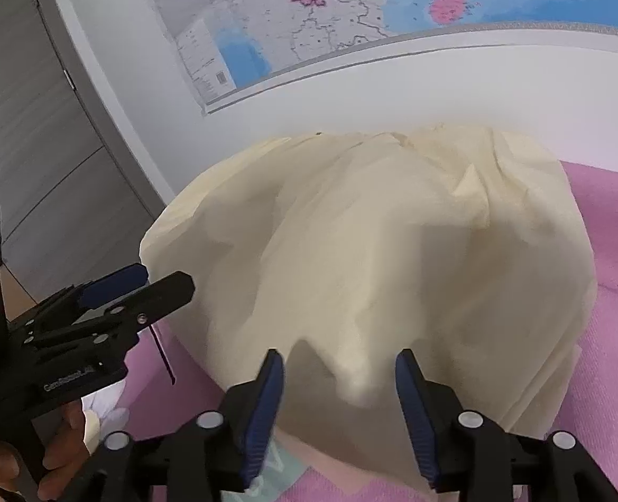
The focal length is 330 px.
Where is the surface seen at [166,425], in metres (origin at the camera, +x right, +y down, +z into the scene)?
(-0.134, 0.153, 0.245)

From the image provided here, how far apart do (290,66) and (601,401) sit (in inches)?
17.17

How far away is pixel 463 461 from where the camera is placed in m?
0.057

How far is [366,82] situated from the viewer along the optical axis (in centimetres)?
29.0

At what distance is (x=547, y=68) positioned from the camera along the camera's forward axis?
15.5cm

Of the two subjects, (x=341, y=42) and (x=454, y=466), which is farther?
(x=341, y=42)

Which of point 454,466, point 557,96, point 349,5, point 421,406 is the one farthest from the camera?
point 349,5

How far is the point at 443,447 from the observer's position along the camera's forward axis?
0.062m

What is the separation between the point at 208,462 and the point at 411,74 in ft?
0.983

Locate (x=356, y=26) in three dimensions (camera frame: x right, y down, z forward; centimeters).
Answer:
(3.8, -21.2, 25.0)

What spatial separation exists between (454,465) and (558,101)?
0.788 ft

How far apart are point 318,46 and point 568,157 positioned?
0.262 meters

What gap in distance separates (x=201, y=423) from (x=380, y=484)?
13.6 cm

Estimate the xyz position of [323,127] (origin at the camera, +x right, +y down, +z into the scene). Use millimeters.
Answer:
(15, -151, 379)

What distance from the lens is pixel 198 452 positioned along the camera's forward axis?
0.060m

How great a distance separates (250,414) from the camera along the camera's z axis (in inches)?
3.02

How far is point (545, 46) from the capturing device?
144 mm

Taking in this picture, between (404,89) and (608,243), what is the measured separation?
0.721ft

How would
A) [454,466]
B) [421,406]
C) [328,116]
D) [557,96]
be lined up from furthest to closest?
[328,116], [557,96], [421,406], [454,466]

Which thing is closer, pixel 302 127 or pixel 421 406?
pixel 421 406

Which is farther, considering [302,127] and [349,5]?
[302,127]

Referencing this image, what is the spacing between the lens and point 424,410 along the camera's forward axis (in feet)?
0.249

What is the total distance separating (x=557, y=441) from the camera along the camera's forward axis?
5.1cm
